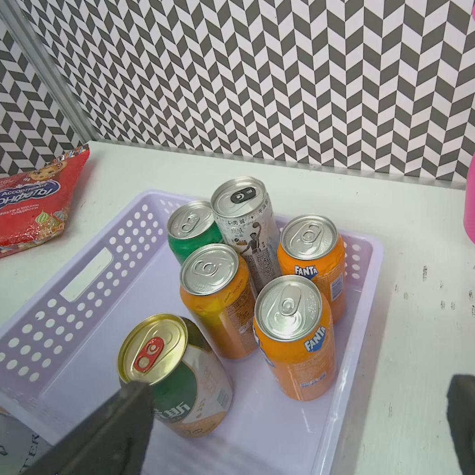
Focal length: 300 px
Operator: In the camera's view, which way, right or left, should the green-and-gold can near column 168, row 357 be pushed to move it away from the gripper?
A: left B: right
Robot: A
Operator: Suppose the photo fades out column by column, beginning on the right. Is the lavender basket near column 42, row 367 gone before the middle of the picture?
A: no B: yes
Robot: A
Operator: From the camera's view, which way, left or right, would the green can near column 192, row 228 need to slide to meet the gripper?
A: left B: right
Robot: B
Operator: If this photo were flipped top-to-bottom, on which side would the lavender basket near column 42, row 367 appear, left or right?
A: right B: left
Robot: B
